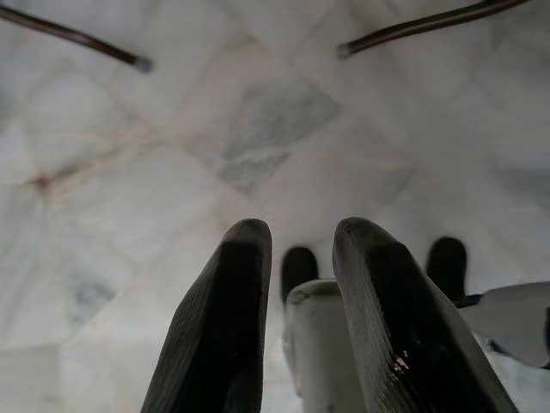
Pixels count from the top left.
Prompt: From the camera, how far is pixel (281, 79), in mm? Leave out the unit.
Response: 646

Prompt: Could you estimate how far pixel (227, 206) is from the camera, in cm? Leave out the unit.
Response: 64

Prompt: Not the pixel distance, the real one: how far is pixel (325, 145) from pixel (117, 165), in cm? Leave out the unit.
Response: 39

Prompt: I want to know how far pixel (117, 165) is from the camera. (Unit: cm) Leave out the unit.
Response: 65

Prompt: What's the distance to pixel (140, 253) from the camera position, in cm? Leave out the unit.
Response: 65

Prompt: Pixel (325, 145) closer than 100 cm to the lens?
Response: Yes.

